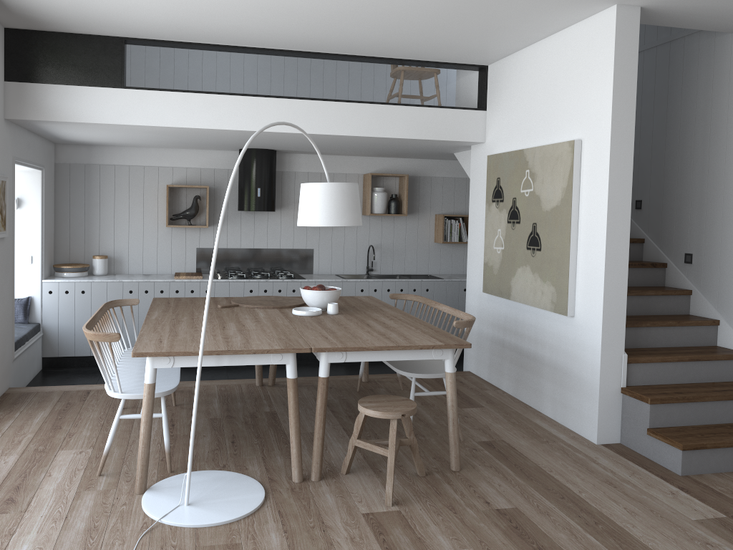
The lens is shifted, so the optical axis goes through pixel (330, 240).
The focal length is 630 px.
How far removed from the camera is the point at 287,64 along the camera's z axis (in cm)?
542

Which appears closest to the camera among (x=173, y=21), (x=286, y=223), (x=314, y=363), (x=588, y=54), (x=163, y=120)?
(x=588, y=54)

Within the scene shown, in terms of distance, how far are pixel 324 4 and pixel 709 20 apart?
103 inches

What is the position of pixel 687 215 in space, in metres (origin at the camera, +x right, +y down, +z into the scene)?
(2.82, -0.20, 4.99)

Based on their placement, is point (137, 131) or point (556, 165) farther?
point (137, 131)

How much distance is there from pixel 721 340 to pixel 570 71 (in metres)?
2.26

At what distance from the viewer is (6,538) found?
2.82m

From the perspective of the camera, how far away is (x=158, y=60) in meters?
5.19

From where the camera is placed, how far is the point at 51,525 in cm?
295

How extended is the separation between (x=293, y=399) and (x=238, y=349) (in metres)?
0.43

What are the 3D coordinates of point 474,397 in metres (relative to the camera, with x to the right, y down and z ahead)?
(1.19, 1.28, 5.17)

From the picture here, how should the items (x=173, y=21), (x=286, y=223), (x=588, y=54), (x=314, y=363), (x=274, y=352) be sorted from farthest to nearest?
(x=286, y=223), (x=314, y=363), (x=173, y=21), (x=588, y=54), (x=274, y=352)

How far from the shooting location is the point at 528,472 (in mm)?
3680

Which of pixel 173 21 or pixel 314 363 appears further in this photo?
pixel 314 363

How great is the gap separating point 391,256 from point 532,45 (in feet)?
10.7

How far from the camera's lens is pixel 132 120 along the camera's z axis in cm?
510

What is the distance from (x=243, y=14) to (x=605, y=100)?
2.51 meters

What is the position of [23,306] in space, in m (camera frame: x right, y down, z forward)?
(-2.98, 0.63, 6.15)

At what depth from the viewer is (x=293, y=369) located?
3.47 m

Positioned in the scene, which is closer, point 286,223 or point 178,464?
point 178,464

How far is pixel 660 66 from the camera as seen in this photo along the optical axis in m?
5.31

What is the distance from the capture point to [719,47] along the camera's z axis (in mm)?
4719

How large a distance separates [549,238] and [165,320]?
9.11ft
